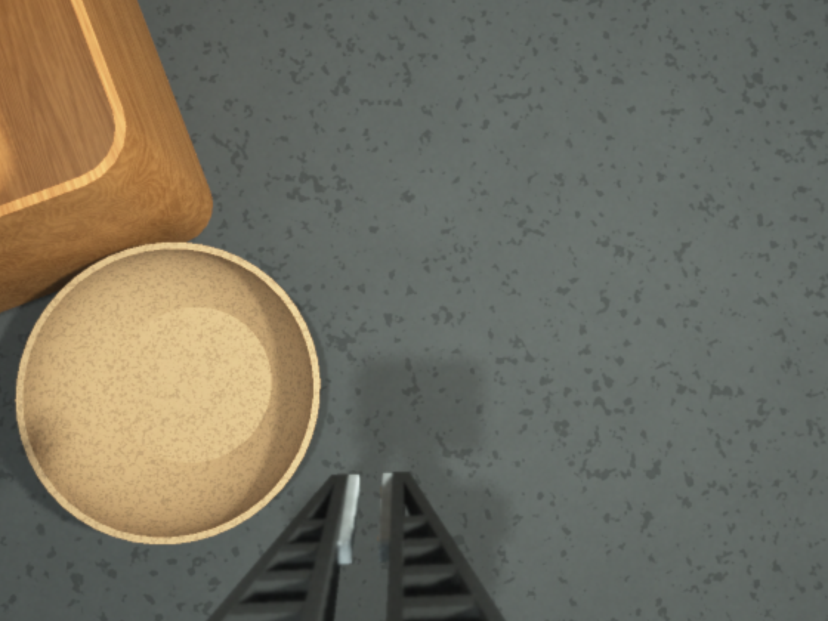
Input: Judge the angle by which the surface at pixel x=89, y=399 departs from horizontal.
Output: 47 deg
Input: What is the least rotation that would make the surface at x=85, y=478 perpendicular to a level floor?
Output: 25 deg
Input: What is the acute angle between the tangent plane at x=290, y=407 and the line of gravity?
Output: 40 deg
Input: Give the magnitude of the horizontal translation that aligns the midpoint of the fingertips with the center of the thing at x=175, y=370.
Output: 0.104 metres
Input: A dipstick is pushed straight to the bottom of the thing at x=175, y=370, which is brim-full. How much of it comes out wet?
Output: 0.050 metres
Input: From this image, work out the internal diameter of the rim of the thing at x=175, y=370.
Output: 0.149 metres
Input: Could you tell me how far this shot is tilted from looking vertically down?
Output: 5 deg
